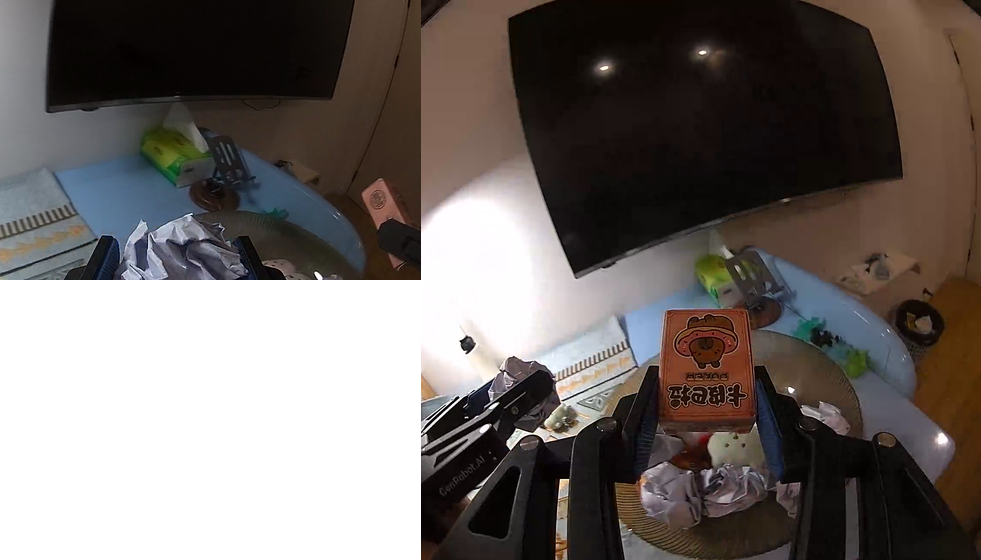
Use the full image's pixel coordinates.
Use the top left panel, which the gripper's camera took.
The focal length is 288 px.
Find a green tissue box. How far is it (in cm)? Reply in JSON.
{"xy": [170, 151], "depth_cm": 52.8}
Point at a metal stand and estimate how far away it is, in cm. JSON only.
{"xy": [227, 161], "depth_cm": 47.8}
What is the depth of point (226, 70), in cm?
49.4
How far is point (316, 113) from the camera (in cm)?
110.3
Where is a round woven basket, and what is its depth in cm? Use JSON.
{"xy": [287, 226], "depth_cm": 35.9}
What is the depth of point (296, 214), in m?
0.45
